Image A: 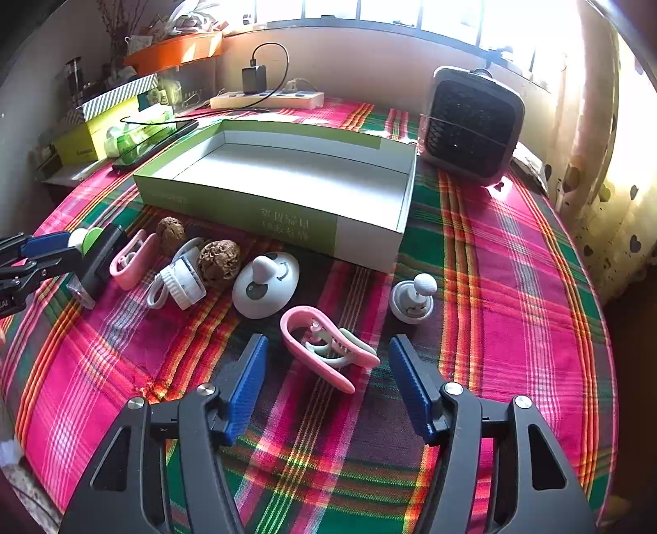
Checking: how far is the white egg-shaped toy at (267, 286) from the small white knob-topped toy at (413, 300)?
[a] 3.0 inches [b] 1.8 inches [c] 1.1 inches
[a]
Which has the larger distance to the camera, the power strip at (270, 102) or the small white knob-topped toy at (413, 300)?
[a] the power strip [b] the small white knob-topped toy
[a]
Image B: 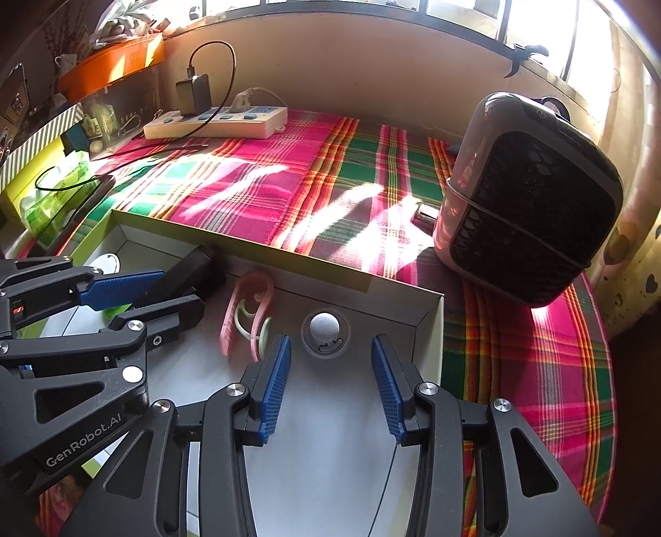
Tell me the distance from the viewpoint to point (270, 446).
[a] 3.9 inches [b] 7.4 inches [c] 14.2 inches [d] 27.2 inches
[a]
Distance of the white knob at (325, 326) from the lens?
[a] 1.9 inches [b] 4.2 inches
[b]
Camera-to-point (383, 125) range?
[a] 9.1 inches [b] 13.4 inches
[b]
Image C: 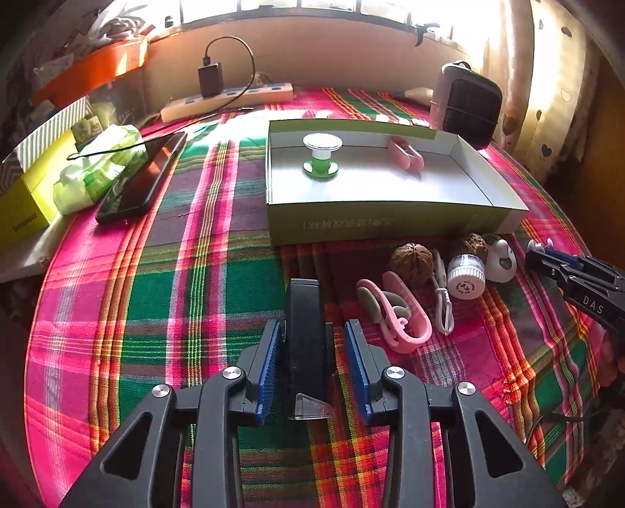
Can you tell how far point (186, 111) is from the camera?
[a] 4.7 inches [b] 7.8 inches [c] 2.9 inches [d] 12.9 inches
[d]
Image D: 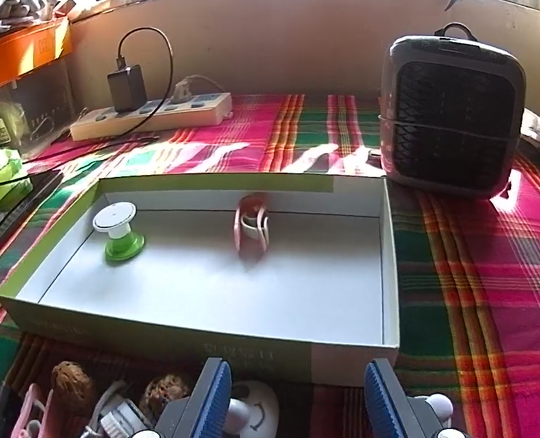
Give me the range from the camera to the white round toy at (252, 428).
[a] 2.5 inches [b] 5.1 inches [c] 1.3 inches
[b]
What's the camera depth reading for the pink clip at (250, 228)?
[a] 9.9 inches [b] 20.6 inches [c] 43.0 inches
[a]
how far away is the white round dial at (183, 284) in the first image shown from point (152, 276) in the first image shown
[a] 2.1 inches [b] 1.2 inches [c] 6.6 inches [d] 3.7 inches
[a]
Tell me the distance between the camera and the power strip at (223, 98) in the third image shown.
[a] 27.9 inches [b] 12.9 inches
[b]
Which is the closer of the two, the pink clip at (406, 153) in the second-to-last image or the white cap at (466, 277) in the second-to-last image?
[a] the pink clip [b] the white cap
[b]
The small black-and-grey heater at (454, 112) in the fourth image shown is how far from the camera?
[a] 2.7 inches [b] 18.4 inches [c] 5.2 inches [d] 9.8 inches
[d]
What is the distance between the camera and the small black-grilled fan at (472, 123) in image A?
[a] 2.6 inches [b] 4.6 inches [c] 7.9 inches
[c]
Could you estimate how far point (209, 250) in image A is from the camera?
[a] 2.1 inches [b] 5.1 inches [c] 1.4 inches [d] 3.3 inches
[b]
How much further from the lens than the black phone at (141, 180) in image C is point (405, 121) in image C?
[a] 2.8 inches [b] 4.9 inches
[b]
